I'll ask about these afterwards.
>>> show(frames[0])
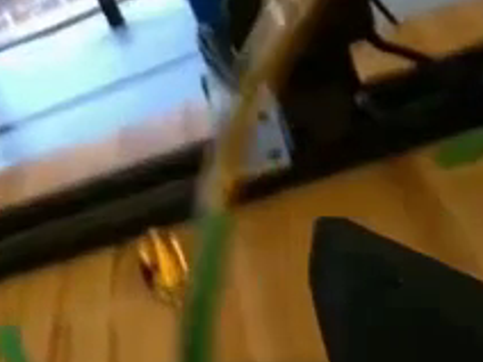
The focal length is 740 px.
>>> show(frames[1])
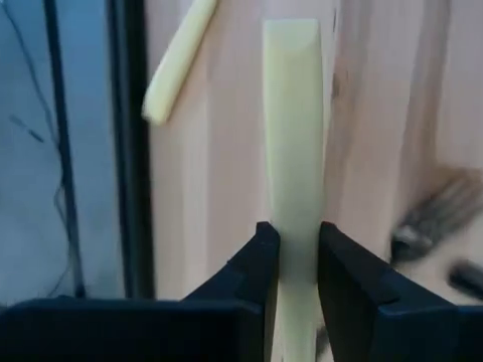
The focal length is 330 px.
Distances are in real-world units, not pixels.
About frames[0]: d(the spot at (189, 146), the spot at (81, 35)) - 2772 mm.
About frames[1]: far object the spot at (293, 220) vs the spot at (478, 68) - The spot at (478, 68).
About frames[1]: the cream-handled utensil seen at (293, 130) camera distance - 90 mm.
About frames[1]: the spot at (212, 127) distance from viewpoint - 236 mm.
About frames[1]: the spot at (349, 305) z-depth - 70 mm.
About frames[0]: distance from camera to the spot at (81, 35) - 3194 mm.
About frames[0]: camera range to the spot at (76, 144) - 673 mm.
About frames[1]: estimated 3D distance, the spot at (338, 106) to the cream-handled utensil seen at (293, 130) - 116 mm.
